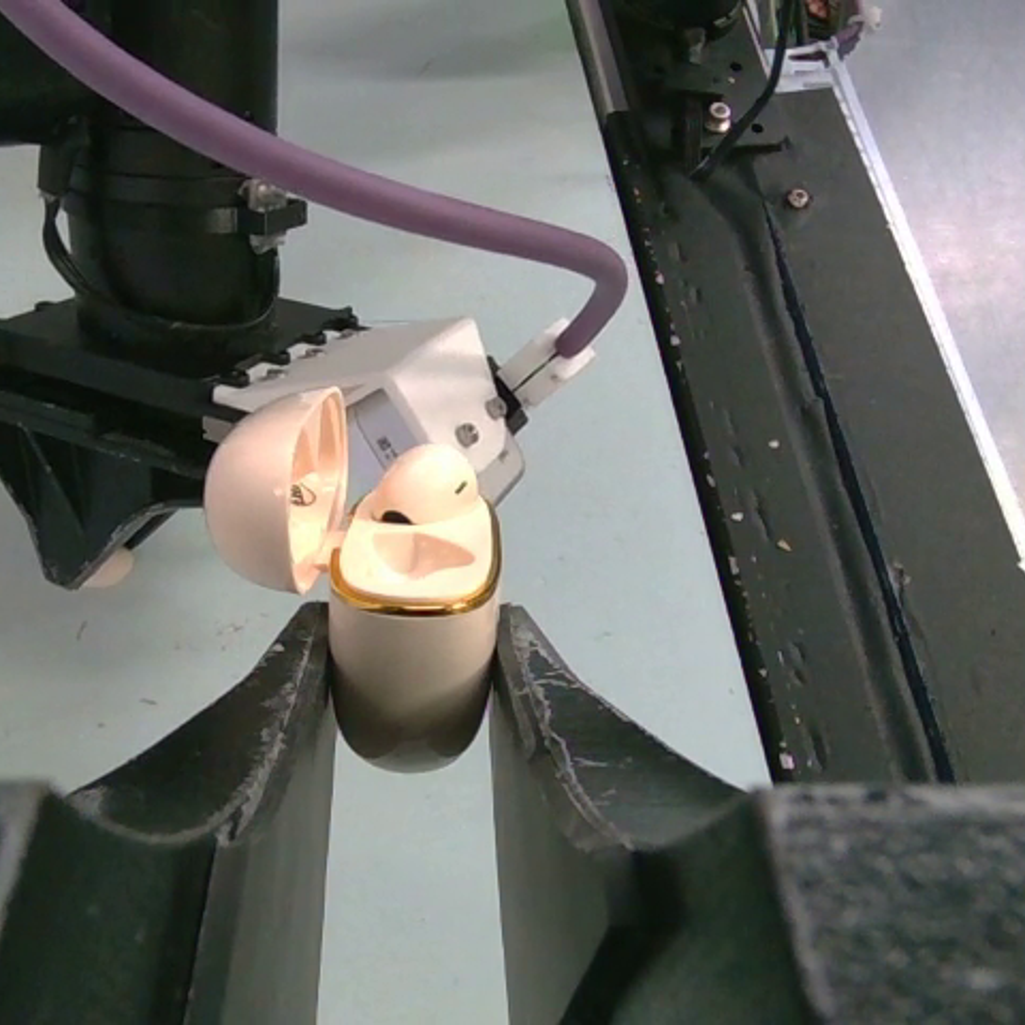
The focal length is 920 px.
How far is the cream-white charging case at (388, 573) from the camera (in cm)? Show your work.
Physical size ≈ 5.1 cm
Edge pixels: (273, 404), (483, 713)
Apparent size = √((483 − 273)² + (713 − 404)²) = 374 px
Depth = focal length × physical size / apparent size = 920 × 5.1 / 374 = 12.5 cm
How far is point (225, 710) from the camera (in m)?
0.10
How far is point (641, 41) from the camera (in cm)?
45.5
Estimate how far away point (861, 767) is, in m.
0.33
